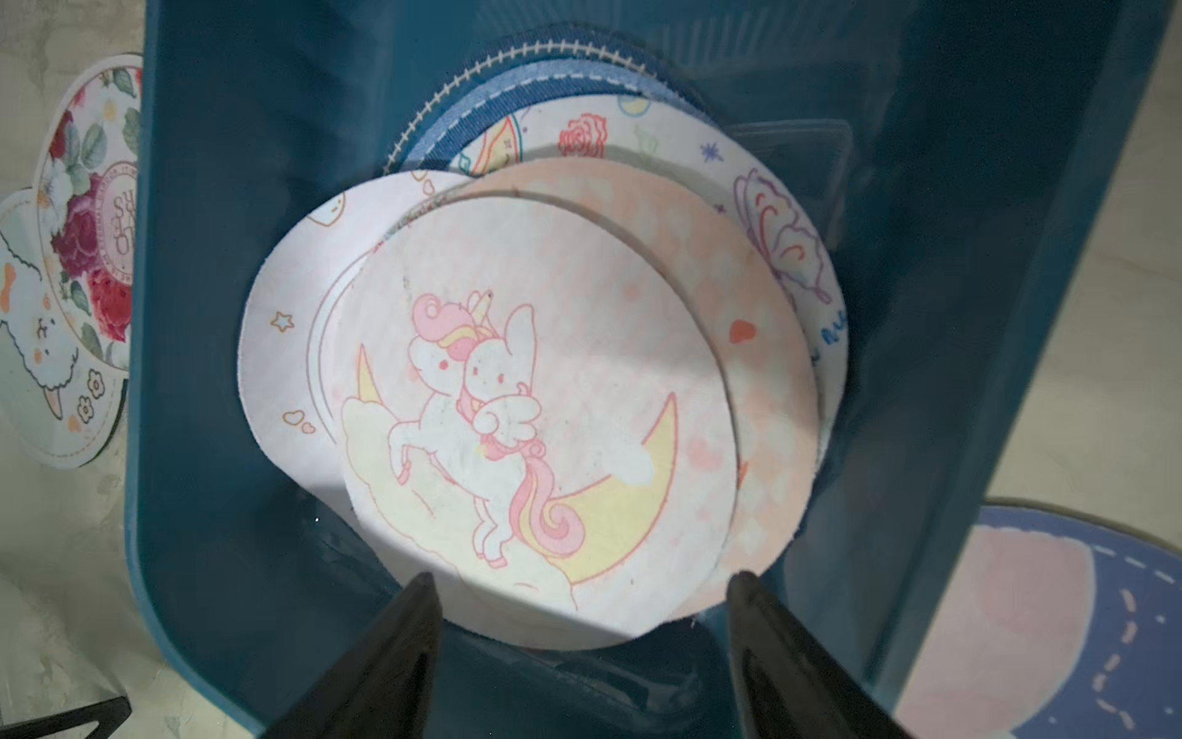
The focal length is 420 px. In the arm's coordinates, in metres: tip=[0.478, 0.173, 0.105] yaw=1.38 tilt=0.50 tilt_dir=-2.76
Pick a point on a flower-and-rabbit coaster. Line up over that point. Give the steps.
Flower-and-rabbit coaster: at (687, 239)
Going straight down, the gripper lands at: (634, 504)
Gap right in the picture: about 0.017 m
Gap up in the picture: about 0.090 m
Picture right, in the arm's axes = (cos(yaw), sin(yaw)) = (cos(1.38), sin(1.38)) = (0.190, 0.982)
Picture up, in the arm's axes = (-sin(yaw), cos(yaw)) = (-0.982, 0.190)
Move = gap right * picture right + gap up * picture up = 0.017 * (0.190, 0.982) + 0.090 * (-0.982, 0.190) = (-0.085, 0.034) m
New position = tip + move = (0.478, 0.173) + (-0.085, 0.034) = (0.393, 0.207) m
Length of the move = sqrt((-0.085)^2 + 0.034^2) = 0.092 m
Lined up before moving (within 0.02 m)? 0.092 >= 0.02, so no
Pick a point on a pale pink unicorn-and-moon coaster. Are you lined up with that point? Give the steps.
Pale pink unicorn-and-moon coaster: at (535, 448)
Going straight down, the gripper lands at: (634, 504)
Gap right in the picture: about -0.039 m
Gap up in the picture: about 0.018 m
Picture right, in the arm's axes = (cos(yaw), sin(yaw)) = (cos(1.38), sin(1.38)) = (0.190, 0.982)
Picture up, in the arm's axes = (-sin(yaw), cos(yaw)) = (-0.982, 0.190)
Move = gap right * picture right + gap up * picture up = -0.039 * (0.190, 0.982) + 0.018 * (-0.982, 0.190) = (-0.025, -0.035) m
New position = tip + move = (0.478, 0.173) + (-0.025, -0.035) = (0.453, 0.138) m
Length of the move = sqrt((-0.025)^2 + (-0.035)^2) = 0.043 m
Lined up (within 0.02 m)? 0.043 >= 0.02, so no
